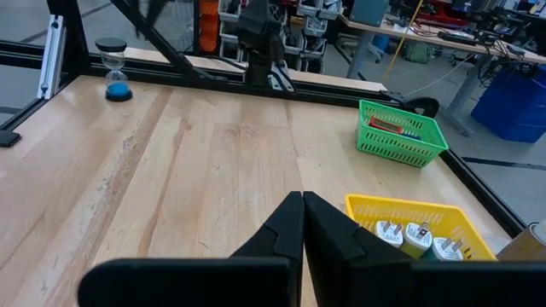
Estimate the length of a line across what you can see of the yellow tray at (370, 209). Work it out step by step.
Real size: about 15.5 cm
Edges: (345, 199), (483, 239)
Size in the image = sqrt((483 - 345)^2 + (239 - 199)^2) = 144 px
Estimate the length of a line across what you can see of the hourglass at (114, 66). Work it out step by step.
Real size: about 10.6 cm
Edges: (109, 37), (122, 101)
Size in the image = sqrt((122 - 109)^2 + (101 - 37)^2) = 65 px
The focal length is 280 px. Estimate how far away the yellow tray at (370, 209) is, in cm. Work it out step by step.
Distance from the camera = focal length * real size / size in the image = 280 * 15.5 / 144 = 30.1 cm
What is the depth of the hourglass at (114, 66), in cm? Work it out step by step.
Distance from the camera = focal length * real size / size in the image = 280 * 10.6 / 65 = 45.7 cm
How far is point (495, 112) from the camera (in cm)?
278.3
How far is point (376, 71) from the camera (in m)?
3.412
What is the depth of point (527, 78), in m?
2.492
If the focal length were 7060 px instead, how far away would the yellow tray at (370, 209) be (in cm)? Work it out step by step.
Distance from the camera = focal length * real size / size in the image = 7060 * 15.5 / 144 = 759.9 cm
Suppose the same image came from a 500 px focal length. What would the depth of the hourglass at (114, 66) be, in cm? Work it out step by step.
Distance from the camera = focal length * real size / size in the image = 500 * 10.6 / 65 = 81.5 cm
